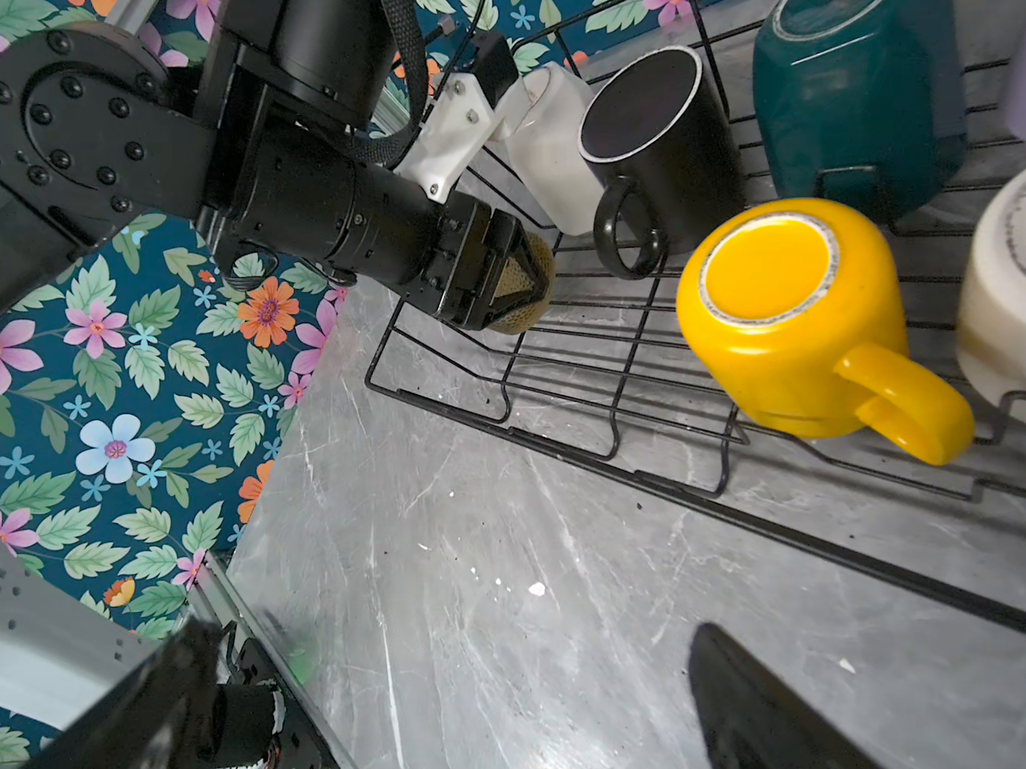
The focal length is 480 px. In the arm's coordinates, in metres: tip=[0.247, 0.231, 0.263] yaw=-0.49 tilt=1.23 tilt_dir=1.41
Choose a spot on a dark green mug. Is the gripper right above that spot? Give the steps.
Dark green mug: pixel (858, 89)
Going straight down, the gripper lands at: (775, 707)
Offset right in the image ≈ 0.141 m
Offset up in the image ≈ 0.205 m
Image right, in the arm's axes = (cos(yaw), sin(yaw)) = (cos(-0.49), sin(-0.49)) = (0.882, -0.471)
Image up, in the arm's axes = (-sin(yaw), cos(yaw)) = (0.471, 0.882)
Move = offset right × image right + offset up × image up = 0.141 × (0.882, -0.471) + 0.205 × (0.471, 0.882) = (0.221, 0.114) m
New position = tip + move = (0.247, 0.231) + (0.221, 0.114) = (0.468, 0.345) m
Length of the move = √(0.221² + 0.114²) = 0.249 m
Lined up (within 0.02 m)? 0.249 ≥ 0.02, so no
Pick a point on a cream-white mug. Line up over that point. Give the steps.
Cream-white mug: pixel (1010, 258)
Going straight down, the gripper lands at: (775, 707)
Offset right in the image ≈ 0.142 m
Offset up in the image ≈ 0.111 m
Image right, in the arm's axes = (cos(yaw), sin(yaw)) = (cos(-0.49), sin(-0.49)) = (0.882, -0.471)
Image up, in the arm's axes = (-sin(yaw), cos(yaw)) = (0.471, 0.882)
Move = offset right × image right + offset up × image up = 0.142 × (0.882, -0.471) + 0.111 × (0.471, 0.882) = (0.178, 0.031) m
New position = tip + move = (0.247, 0.231) + (0.178, 0.031) = (0.425, 0.262) m
Length of the move = √(0.178² + 0.031²) = 0.181 m
Lined up before moving (within 0.02 m)? 0.181 ≥ 0.02, so no
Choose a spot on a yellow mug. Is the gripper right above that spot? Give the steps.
Yellow mug: pixel (787, 300)
Going straight down, the gripper lands at: (775, 707)
Offset right in the image ≈ 0.080 m
Offset up in the image ≈ 0.121 m
Image right, in the arm's axes = (cos(yaw), sin(yaw)) = (cos(-0.49), sin(-0.49)) = (0.882, -0.471)
Image up, in the arm's axes = (-sin(yaw), cos(yaw)) = (0.471, 0.882)
Move = offset right × image right + offset up × image up = 0.080 × (0.882, -0.471) + 0.121 × (0.471, 0.882) = (0.128, 0.069) m
New position = tip + move = (0.247, 0.231) + (0.128, 0.069) = (0.375, 0.300) m
Length of the move = √(0.128² + 0.069²) = 0.145 m
Lined up (within 0.02 m)? 0.145 ≥ 0.02, so no
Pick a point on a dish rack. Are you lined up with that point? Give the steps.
Dish rack: pixel (596, 390)
Going straight down, the gripper lands at: (775, 707)
Offset right in the image ≈ -0.051 m
Offset up in the image ≈ 0.202 m
Image right, in the arm's axes = (cos(yaw), sin(yaw)) = (cos(-0.49), sin(-0.49)) = (0.882, -0.471)
Image up, in the arm's axes = (-sin(yaw), cos(yaw)) = (0.471, 0.882)
Move = offset right × image right + offset up × image up = -0.051 × (0.882, -0.471) + 0.202 × (0.471, 0.882) = (0.050, 0.202) m
New position = tip + move = (0.247, 0.231) + (0.050, 0.202) = (0.297, 0.433) m
Length of the move = √(0.050² + 0.202²) = 0.208 m
Lined up (within 0.02 m)? 0.208 ≥ 0.02, so no
